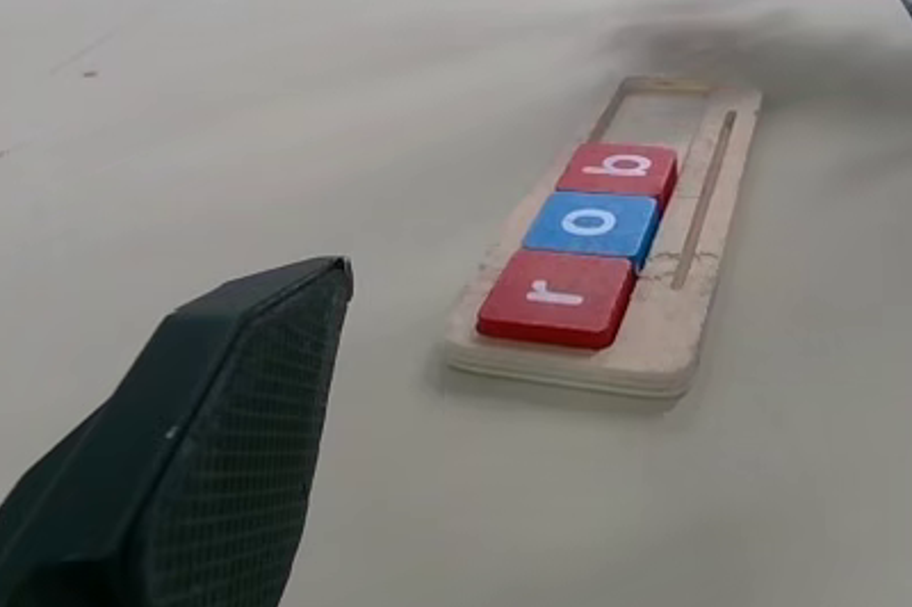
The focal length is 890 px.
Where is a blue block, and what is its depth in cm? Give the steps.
Position in the image: (577, 222)
Endpoints: (538, 214), (653, 234)
Span in the image = sqrt((653 - 538)^2 + (234 - 214)^2) = 117 px
True span ≈ 3.2 cm
Distance = focal length * true span / span in the image = 890 * 3.2 / 117 = 24.3 cm
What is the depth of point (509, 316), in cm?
20.1
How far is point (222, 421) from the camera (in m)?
0.067
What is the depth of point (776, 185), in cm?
27.0
